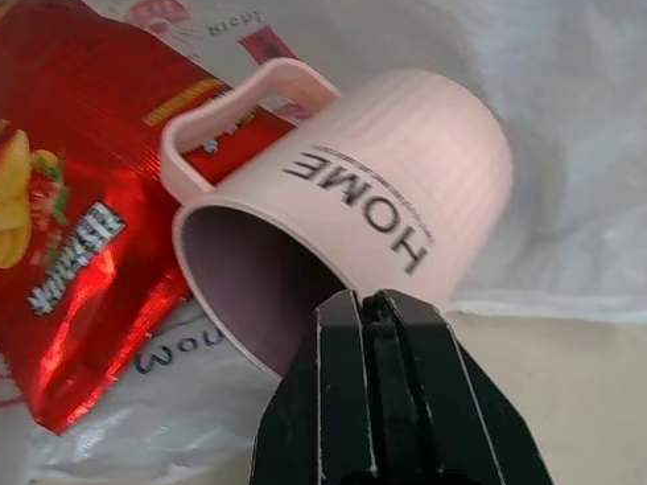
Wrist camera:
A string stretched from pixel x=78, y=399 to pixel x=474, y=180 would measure 0.137 meters.
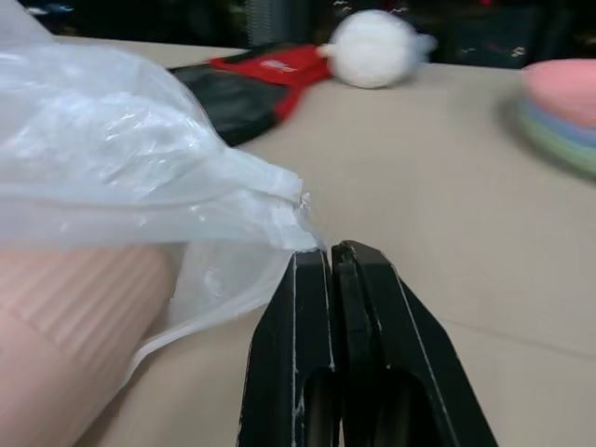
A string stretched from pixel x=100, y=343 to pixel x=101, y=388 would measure 0.016 meters.
